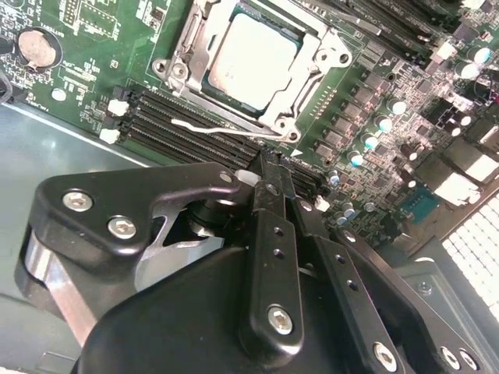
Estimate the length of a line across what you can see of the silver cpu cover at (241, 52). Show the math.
Actual size ≈ 8.4 cm
Edges: (187, 18), (311, 97)
Size in pixels = √((311 − 187)² + (97 − 18)²) = 147 px
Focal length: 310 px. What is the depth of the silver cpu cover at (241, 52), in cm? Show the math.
Depth = focal length × actual size ÷ size in pixels = 310 × 8.4 ÷ 147 = 17.7 cm
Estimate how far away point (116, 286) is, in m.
0.068
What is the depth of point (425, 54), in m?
0.167
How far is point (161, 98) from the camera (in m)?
0.194
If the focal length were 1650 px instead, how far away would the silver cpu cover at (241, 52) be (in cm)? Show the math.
Depth = focal length × actual size ÷ size in pixels = 1650 × 8.4 ÷ 147 = 94.3 cm
